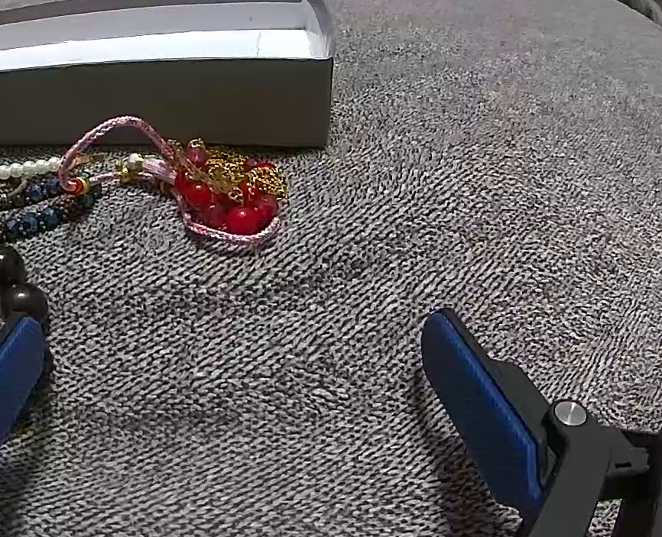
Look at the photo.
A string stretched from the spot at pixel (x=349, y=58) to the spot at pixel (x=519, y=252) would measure 172 millimetres.
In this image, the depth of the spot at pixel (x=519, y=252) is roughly 153 millimetres.
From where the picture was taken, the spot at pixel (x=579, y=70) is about 302 millimetres away.
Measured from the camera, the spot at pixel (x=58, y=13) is 285 millimetres away.
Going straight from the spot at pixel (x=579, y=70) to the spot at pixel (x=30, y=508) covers 396 millimetres.
